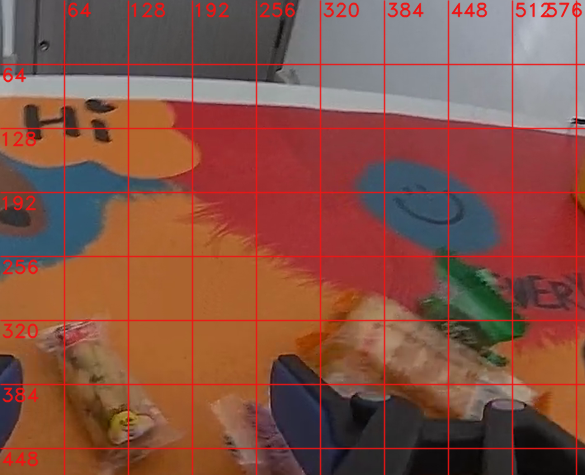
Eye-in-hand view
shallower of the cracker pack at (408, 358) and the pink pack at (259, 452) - the pink pack
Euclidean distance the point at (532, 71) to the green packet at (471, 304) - 0.866 m
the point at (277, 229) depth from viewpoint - 0.301 m
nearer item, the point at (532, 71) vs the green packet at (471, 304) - the green packet at (471, 304)
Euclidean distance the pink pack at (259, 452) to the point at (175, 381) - 0.049 m
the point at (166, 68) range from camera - 1.850 m
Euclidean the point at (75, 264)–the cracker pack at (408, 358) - 0.140 m
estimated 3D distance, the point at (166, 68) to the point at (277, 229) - 1.679 m
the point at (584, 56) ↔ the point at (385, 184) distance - 0.694 m
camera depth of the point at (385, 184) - 0.363 m
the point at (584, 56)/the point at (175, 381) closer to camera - the point at (175, 381)
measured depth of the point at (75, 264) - 0.246 m
